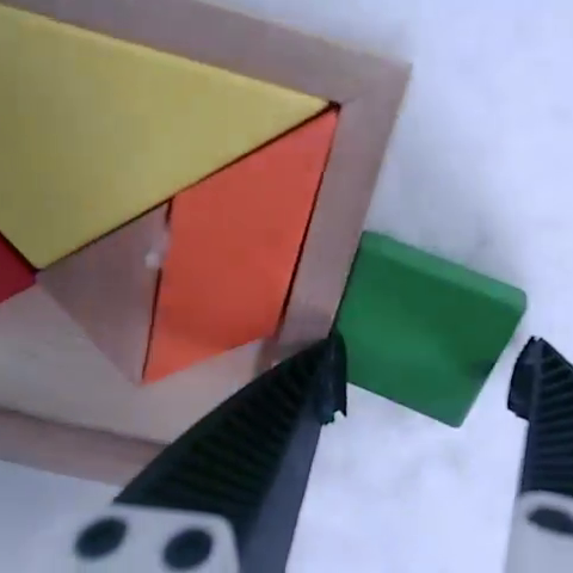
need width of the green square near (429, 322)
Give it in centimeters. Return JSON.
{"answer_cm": 3.9}
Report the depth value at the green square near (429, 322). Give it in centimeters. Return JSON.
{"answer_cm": 12.5}
